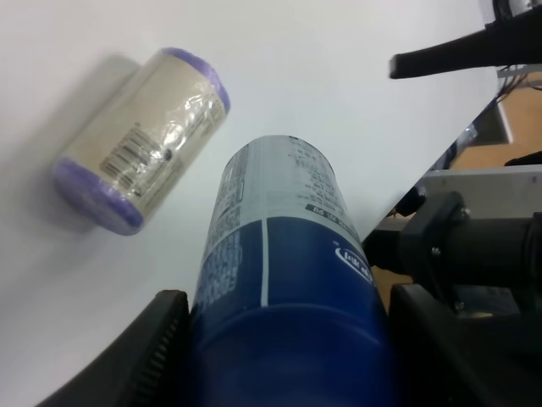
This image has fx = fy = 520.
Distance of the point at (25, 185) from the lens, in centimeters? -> 32.4 centimeters
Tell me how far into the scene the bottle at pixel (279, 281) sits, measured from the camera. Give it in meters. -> 0.095 meters
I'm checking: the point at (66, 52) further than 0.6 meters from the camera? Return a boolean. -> False
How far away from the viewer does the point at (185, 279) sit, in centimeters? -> 40.4 centimeters
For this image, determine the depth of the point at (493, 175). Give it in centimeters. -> 85.9 centimeters
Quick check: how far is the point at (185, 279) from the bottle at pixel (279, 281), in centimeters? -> 31.9 centimeters
